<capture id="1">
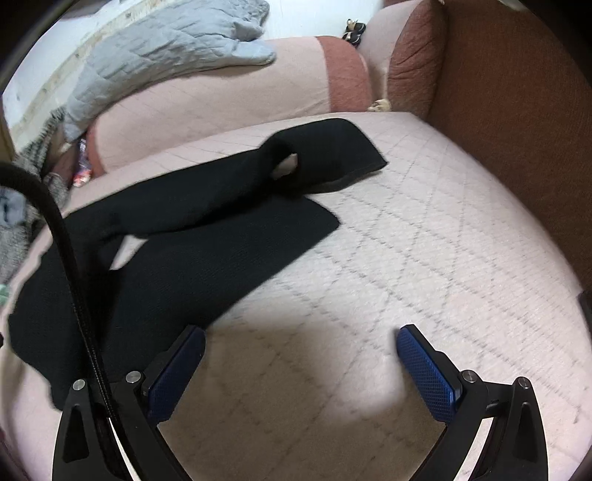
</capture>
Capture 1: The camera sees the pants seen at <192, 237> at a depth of 15.0 centimeters.
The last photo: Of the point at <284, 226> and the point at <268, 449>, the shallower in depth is the point at <268, 449>.
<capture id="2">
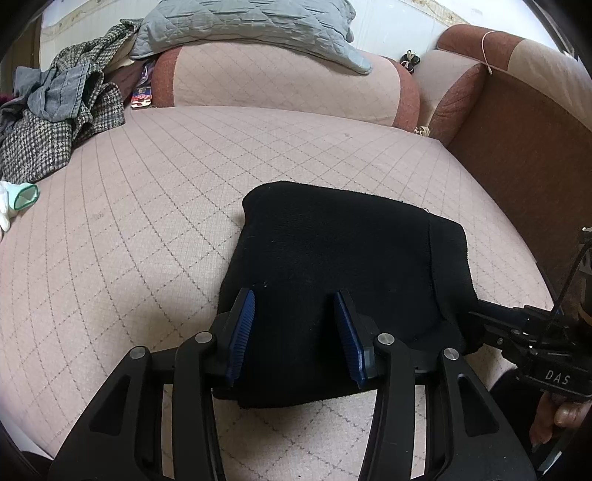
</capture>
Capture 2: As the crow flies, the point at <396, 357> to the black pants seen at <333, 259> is 9.1 centimeters.
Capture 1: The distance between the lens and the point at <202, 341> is 10.4 centimeters.
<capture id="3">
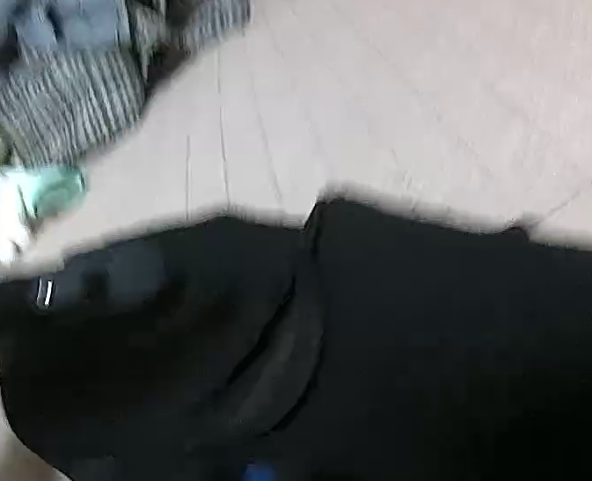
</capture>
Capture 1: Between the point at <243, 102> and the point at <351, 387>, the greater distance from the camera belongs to the point at <243, 102>.
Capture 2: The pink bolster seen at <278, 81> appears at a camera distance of 48.1 centimeters.
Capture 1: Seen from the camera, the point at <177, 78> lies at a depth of 33.1 centimeters.
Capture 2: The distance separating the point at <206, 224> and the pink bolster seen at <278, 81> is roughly 48.3 centimeters.
